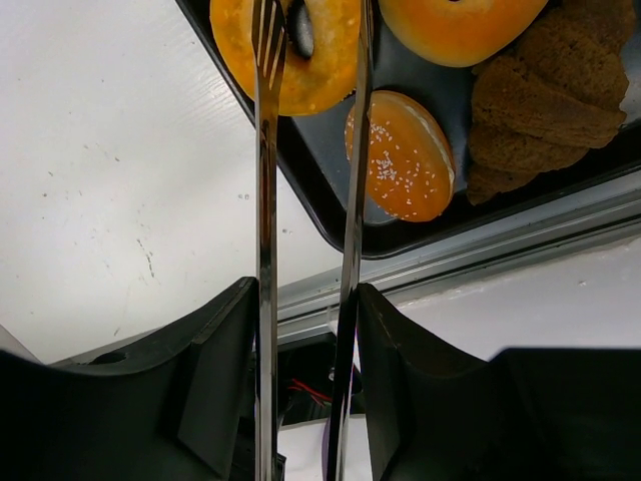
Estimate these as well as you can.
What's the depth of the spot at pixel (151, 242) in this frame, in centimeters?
34.3

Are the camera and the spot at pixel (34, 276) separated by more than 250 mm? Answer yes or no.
Yes

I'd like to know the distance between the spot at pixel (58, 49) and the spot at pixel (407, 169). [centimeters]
25.4

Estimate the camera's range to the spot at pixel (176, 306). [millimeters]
378

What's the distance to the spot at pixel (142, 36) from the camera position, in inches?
9.9

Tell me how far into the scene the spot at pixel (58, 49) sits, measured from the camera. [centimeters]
26.9

